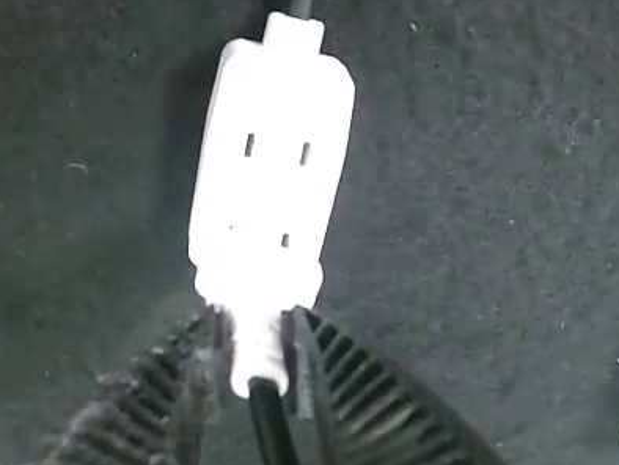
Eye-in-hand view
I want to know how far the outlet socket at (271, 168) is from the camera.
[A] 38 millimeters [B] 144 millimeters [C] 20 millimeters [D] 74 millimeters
B

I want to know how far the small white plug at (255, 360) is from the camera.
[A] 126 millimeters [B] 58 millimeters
A

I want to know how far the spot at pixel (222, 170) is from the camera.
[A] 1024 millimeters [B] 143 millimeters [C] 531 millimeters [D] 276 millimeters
B

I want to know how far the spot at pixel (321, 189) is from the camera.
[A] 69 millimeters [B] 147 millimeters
B

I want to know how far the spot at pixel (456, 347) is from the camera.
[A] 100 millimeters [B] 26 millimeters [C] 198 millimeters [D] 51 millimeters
C

